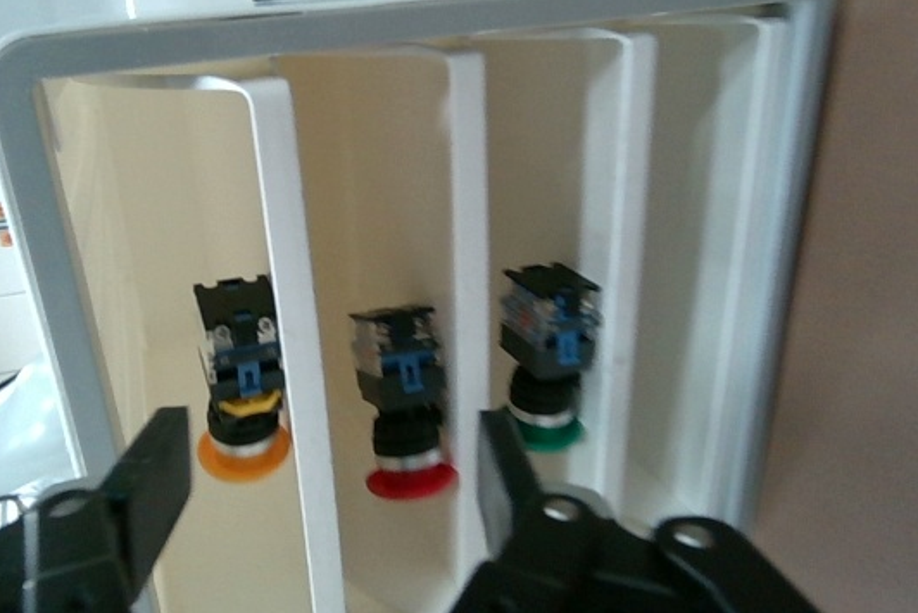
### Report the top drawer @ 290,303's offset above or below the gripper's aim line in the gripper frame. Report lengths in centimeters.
2.9 cm up.

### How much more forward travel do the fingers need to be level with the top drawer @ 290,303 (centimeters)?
4.4 cm.

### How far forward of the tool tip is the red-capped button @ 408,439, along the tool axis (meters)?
0.110 m.

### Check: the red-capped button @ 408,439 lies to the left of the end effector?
No.

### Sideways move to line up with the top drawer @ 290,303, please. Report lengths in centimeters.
1.5 cm to the left.

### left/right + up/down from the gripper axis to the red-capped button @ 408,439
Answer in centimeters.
2.5 cm to the right, 4.4 cm down.

